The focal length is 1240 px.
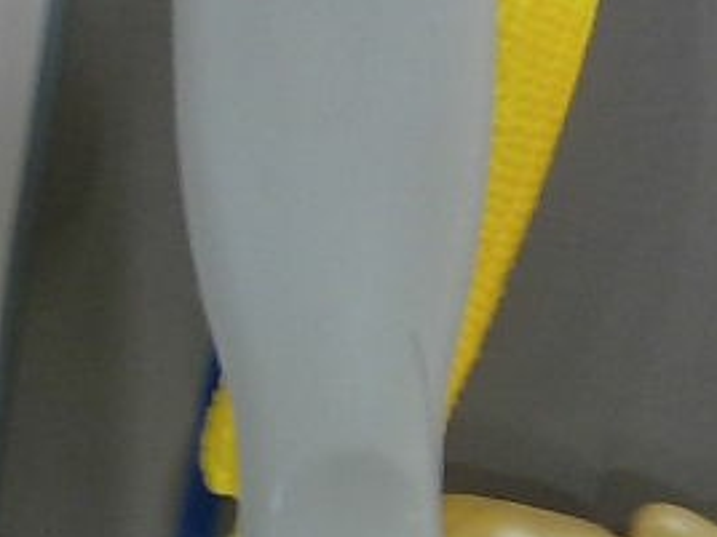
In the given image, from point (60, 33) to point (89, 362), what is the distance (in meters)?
0.087

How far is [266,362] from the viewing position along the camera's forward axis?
12.4 cm

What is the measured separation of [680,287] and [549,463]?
0.181 feet

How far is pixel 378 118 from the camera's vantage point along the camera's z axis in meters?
0.122

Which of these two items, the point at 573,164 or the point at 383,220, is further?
the point at 573,164

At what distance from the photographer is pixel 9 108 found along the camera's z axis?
0.316 meters

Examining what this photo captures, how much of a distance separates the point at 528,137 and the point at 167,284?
3.99 inches

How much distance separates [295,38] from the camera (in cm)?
12.1

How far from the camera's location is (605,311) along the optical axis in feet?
1.049

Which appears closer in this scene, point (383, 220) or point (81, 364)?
point (383, 220)

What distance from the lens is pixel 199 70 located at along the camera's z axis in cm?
12.6

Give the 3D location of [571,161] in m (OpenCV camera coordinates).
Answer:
(0.054, -0.027, 0.320)

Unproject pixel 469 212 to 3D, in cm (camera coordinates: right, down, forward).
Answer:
(1.1, -0.6, 12.9)

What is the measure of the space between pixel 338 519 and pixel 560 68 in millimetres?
174

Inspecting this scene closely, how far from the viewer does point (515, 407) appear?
0.319 m

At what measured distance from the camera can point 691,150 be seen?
32.1cm

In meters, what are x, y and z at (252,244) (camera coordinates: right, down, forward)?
(-0.011, -0.002, 0.123)

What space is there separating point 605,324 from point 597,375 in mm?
13

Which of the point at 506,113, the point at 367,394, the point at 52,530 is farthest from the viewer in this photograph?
the point at 52,530

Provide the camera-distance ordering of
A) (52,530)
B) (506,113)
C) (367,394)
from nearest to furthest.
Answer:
(367,394) → (506,113) → (52,530)

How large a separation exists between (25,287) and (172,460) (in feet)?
0.195

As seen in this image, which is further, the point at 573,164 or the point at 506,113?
the point at 573,164

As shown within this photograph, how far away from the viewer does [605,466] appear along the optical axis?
319 mm
